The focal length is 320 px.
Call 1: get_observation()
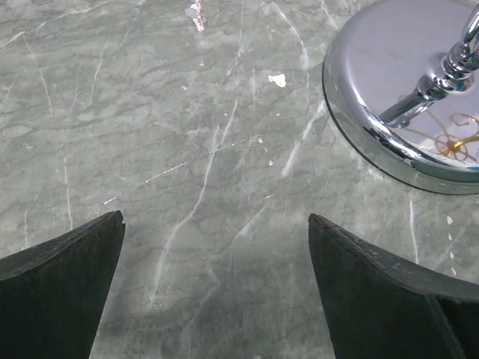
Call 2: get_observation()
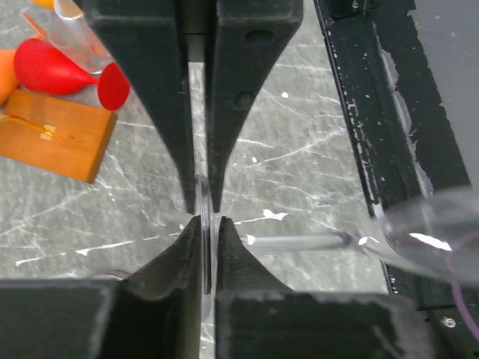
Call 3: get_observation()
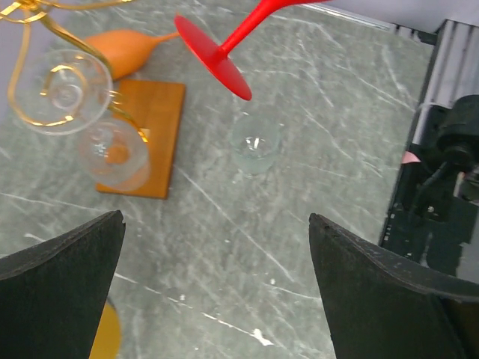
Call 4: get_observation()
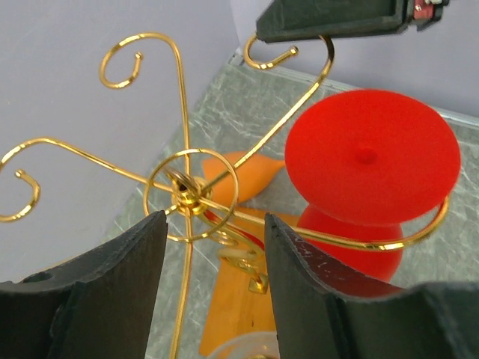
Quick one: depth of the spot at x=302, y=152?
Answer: Looks like 0.157 m.
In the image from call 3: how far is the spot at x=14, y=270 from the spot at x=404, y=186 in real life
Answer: That's roughly 0.567 m.
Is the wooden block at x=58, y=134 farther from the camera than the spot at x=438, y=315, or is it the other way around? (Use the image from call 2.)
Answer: The wooden block at x=58, y=134 is deeper.
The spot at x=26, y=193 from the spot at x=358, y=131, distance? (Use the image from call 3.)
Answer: The distance is about 0.592 m.
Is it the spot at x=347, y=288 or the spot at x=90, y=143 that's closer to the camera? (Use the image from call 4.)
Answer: It's the spot at x=347, y=288.
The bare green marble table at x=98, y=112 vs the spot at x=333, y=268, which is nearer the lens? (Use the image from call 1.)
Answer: the spot at x=333, y=268
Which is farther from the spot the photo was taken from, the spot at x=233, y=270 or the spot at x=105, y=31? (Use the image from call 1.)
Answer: The more distant is the spot at x=105, y=31.
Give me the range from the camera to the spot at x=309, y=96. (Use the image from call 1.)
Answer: 0.216 m.
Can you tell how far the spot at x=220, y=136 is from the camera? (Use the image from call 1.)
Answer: Looks like 0.198 m.
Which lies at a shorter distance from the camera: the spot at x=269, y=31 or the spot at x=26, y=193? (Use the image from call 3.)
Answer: It looks like the spot at x=26, y=193 is nearer.
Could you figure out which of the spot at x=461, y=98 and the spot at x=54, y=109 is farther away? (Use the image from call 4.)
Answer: It would be the spot at x=461, y=98.
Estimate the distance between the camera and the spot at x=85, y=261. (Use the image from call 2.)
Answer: Looks like 0.484 m.
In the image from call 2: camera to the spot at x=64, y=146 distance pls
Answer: The camera is 0.510 m from the spot at x=64, y=146.
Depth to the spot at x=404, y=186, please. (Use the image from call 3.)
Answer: It's roughly 0.540 m from the lens.
